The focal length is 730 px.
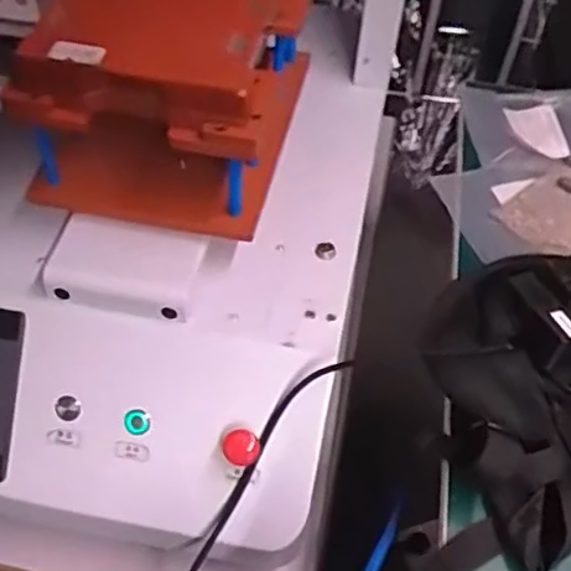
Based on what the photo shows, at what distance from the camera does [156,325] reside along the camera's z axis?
0.586m

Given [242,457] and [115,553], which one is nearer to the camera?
[242,457]

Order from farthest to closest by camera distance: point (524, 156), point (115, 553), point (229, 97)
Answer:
point (524, 156) > point (115, 553) > point (229, 97)

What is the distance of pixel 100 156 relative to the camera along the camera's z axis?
1.931 feet

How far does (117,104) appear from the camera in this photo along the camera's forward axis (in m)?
0.542

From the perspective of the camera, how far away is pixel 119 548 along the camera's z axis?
0.619 m

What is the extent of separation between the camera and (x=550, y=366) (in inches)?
21.37

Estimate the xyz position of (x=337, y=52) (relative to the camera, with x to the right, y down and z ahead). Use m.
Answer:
(0.056, -0.253, 0.848)

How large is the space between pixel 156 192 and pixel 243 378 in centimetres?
16.8

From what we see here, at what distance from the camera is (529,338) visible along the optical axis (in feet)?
1.777

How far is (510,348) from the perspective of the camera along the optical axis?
0.536m

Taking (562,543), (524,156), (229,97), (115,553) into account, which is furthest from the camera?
(524,156)

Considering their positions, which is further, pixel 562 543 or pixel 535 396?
pixel 535 396

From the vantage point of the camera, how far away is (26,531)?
2.051 feet

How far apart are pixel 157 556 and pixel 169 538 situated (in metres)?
0.029

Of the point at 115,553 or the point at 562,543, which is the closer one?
the point at 562,543

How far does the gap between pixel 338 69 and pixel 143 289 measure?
0.373 meters

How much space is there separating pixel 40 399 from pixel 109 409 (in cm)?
5.7

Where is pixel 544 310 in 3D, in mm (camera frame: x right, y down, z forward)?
(188, 19, 542)

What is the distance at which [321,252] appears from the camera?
0.649m

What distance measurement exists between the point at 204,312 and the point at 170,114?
152mm

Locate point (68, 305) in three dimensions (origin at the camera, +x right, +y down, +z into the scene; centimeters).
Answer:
(-17.5, 1.7, 58.9)

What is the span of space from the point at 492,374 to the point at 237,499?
0.729ft
